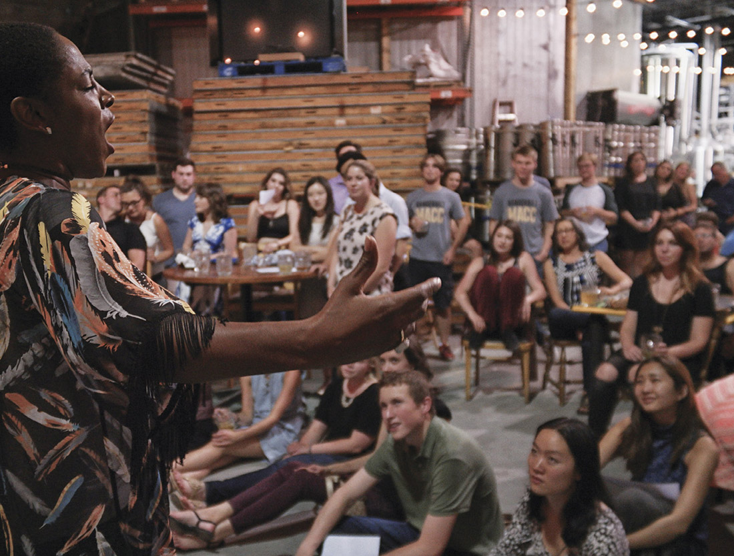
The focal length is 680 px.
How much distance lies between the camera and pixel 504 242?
523 cm

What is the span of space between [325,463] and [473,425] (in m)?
1.62

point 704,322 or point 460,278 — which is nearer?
point 704,322

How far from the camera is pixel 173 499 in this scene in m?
3.29

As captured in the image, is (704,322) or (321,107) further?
(321,107)

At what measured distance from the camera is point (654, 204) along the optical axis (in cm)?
734

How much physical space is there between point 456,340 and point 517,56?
6.20m

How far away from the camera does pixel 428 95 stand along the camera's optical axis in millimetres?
8203

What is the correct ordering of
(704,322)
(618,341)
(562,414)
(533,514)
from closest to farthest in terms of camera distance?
(533,514) → (704,322) → (562,414) → (618,341)

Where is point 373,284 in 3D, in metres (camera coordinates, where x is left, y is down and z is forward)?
(-0.04, 0.04, 4.14)

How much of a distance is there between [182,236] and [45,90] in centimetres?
544

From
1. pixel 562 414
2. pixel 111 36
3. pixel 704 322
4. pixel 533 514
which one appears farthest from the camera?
pixel 111 36

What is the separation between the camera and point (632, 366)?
410 cm

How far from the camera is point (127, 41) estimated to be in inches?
436

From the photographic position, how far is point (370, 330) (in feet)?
2.69

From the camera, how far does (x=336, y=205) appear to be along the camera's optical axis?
6227 millimetres

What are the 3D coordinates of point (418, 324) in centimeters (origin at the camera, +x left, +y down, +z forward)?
(-49, 44, 644)

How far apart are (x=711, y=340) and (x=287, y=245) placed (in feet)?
10.7

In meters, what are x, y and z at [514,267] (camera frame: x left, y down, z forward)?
(-1.12, -0.08, 5.18)

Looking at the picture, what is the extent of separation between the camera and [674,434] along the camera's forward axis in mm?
2975

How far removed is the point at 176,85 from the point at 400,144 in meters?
5.06

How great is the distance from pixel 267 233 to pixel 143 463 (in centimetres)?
506

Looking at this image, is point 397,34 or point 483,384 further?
point 397,34
